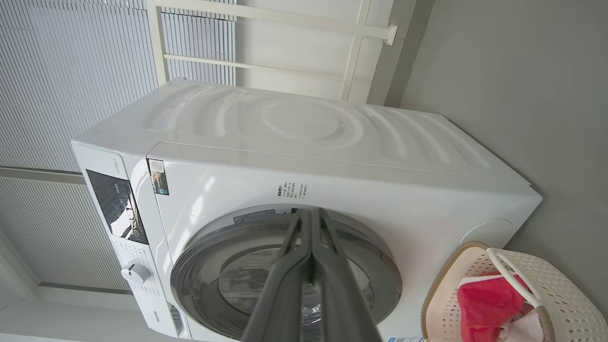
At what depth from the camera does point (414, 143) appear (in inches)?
21.16

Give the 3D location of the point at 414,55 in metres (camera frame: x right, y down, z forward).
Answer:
(0.436, -0.456, 0.999)

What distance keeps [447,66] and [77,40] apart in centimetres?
149.3

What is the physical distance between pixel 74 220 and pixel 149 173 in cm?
174.0

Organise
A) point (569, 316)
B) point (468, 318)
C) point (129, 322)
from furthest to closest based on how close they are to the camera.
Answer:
1. point (129, 322)
2. point (468, 318)
3. point (569, 316)

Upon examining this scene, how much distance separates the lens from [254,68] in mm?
1136

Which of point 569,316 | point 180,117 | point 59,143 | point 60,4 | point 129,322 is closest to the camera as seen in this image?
point 569,316

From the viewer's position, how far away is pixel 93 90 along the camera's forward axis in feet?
3.896

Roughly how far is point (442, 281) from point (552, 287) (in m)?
0.196

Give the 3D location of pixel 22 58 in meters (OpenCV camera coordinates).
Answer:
(-1.307, -0.525, 1.101)

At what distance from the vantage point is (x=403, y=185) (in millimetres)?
402

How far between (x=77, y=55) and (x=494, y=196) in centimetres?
161.2

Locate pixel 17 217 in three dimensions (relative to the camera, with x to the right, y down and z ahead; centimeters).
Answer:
(-187.7, 30.2, 156.1)

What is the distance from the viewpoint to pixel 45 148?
1.341 metres

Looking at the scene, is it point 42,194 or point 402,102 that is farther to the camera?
point 42,194

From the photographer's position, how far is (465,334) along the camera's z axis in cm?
40.6

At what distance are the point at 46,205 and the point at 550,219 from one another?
2309 millimetres

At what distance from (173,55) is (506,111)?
120.1 cm

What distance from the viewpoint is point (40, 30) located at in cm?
104.7

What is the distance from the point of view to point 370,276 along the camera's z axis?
0.481m

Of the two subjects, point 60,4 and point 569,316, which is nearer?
point 569,316

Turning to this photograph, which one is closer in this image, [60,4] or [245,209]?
[245,209]

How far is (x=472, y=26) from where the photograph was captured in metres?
0.677
